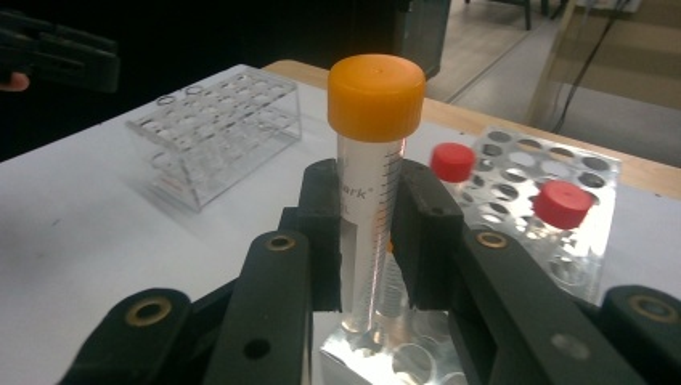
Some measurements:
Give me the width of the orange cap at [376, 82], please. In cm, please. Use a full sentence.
Edge to edge, the orange cap at [376, 82] spans 2 cm.
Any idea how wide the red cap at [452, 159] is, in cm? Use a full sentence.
The red cap at [452, 159] measures 2 cm across.
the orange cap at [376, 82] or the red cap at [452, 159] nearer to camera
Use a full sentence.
Of the orange cap at [376, 82] and the red cap at [452, 159], the one in front from the camera's view is the orange cap.
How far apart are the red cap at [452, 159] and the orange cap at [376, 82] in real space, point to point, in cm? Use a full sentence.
The real-world distance between the red cap at [452, 159] and the orange cap at [376, 82] is approximately 11 cm.
